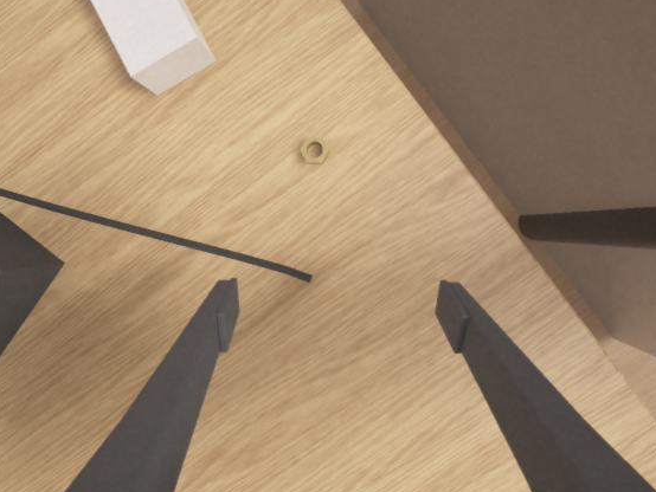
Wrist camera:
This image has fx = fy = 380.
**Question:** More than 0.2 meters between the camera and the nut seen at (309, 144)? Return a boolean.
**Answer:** True

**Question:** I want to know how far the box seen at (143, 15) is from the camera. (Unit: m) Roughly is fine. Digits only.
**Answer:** 0.22

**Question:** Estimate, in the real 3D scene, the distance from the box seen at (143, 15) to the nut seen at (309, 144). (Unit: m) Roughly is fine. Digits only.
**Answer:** 0.12

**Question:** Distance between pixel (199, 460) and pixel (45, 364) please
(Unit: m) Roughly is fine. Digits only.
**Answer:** 0.13

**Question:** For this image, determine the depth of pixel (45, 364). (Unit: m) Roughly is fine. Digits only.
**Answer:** 0.27

